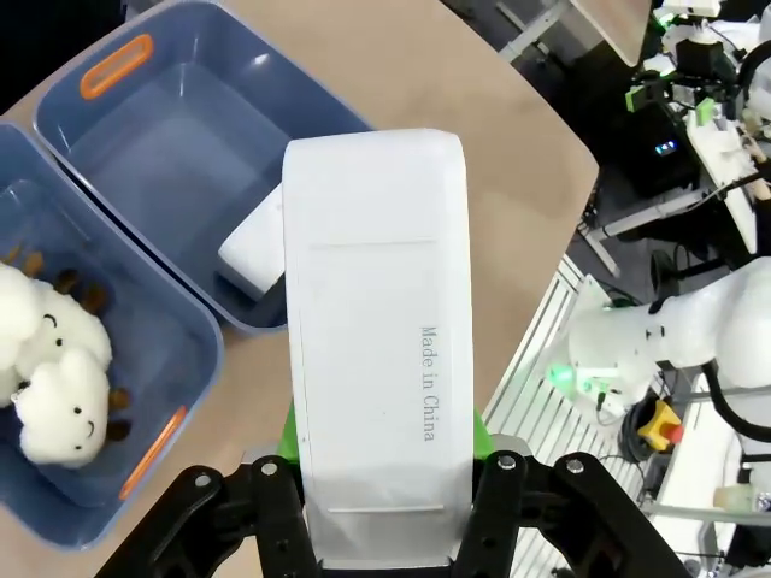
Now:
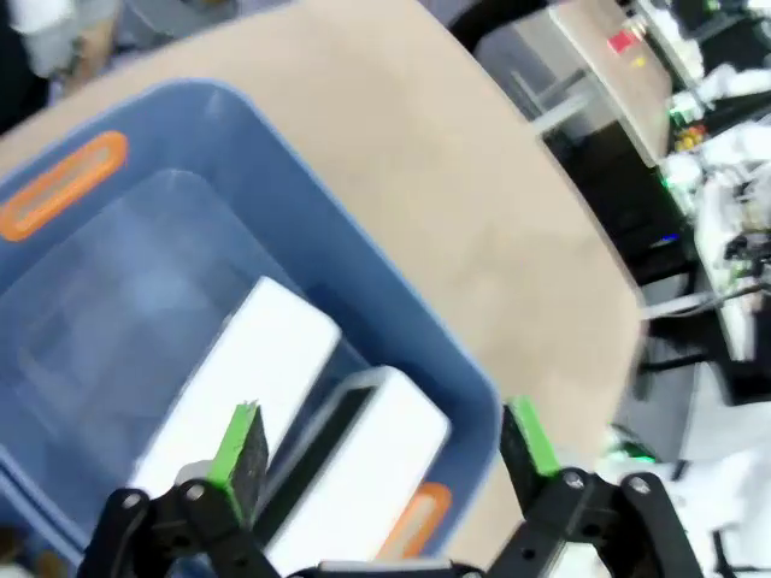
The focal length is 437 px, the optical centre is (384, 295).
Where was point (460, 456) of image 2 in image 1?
hidden
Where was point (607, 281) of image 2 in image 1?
[554, 134]
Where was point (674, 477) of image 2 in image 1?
[651, 311]
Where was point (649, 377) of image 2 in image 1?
[674, 283]
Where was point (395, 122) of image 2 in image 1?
[343, 22]
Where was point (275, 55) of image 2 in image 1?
out of view
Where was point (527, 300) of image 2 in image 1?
[465, 138]
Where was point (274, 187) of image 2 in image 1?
[245, 53]
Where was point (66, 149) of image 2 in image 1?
[120, 43]
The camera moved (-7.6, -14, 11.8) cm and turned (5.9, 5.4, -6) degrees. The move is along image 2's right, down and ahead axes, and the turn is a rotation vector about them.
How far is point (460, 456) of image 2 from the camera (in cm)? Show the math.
Match in image 1: hidden, so can't triangulate
Estimated depth ≈ 24.8 cm
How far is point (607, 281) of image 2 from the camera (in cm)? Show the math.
Match in image 1: (554, 134)
Lens distortion: too large to triangulate
Estimated depth ≈ 54.1 cm
